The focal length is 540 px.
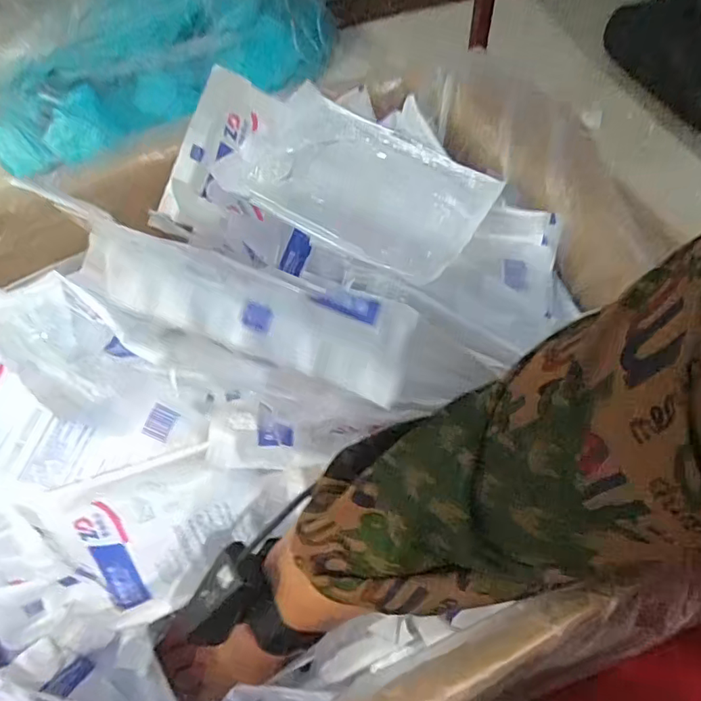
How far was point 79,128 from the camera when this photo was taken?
1321mm

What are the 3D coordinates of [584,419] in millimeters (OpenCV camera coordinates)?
(85, 25, 195)

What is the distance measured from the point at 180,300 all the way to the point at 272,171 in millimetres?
235

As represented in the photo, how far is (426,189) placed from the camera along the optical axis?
40.7 cm

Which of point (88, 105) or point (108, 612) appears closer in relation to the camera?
point (108, 612)

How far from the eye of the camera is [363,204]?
0.41 m

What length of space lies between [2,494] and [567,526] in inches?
13.92

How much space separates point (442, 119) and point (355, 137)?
0.14 meters

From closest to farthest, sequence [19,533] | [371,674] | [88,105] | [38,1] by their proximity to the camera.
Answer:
[19,533], [371,674], [88,105], [38,1]

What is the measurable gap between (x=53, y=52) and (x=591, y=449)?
1671 millimetres

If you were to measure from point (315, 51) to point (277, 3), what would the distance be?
0.16 meters

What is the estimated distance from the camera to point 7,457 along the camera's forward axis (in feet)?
1.19

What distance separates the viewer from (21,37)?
1392 mm

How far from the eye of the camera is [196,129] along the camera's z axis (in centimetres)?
42.9

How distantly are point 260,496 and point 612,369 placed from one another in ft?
0.93

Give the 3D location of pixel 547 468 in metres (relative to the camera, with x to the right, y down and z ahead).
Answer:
(0.075, 0.045, 0.206)

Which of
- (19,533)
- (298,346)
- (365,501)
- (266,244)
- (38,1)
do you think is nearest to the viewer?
(298,346)

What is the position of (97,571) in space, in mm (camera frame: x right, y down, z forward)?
(-180, 157, 381)

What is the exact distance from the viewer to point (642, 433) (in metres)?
0.18

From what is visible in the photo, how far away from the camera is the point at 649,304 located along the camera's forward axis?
7.05 inches

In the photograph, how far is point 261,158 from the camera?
0.43 m

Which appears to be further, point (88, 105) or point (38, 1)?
point (38, 1)

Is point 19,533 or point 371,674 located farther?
point 371,674
